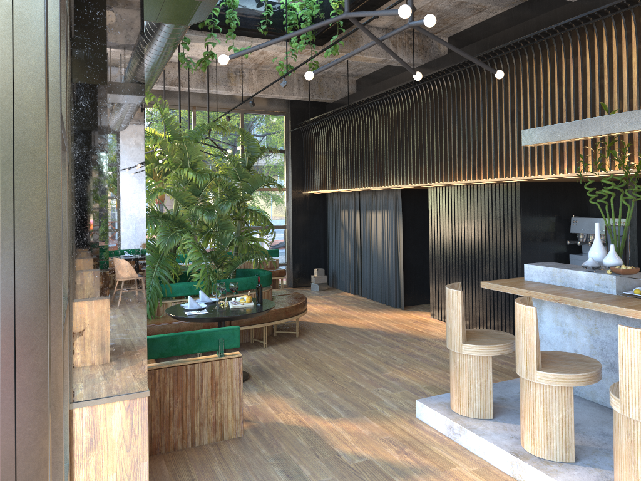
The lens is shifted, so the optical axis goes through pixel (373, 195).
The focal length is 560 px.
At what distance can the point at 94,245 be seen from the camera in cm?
297

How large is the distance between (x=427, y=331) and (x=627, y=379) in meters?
4.88

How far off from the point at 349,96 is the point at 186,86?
3.12m

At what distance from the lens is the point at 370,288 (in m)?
10.4

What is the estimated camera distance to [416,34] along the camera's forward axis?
869cm

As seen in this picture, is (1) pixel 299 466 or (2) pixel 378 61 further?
(2) pixel 378 61

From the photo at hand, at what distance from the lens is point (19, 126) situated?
1.12m

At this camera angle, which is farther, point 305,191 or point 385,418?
point 305,191

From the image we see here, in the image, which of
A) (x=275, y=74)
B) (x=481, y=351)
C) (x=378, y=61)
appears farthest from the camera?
(x=275, y=74)

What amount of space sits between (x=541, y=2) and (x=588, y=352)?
15.0 feet

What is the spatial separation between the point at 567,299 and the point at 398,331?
3826mm

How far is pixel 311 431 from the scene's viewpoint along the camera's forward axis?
439 centimetres

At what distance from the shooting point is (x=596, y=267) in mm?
4528

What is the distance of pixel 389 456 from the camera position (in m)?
3.93

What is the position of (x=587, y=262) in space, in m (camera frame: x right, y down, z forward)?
(1.76, 0.55, 4.57)

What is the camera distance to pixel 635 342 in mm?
2912

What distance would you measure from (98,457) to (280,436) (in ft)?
5.30

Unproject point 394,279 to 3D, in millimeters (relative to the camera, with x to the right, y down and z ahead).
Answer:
(351, 1420, 9442)

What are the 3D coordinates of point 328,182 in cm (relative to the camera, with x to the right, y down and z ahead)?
(-88, -26, 1086)

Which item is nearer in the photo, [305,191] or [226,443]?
[226,443]

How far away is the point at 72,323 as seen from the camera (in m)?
2.91

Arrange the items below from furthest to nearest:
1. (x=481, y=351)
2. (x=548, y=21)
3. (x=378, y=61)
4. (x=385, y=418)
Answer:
(x=378, y=61) → (x=548, y=21) → (x=385, y=418) → (x=481, y=351)

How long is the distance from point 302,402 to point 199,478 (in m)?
1.46
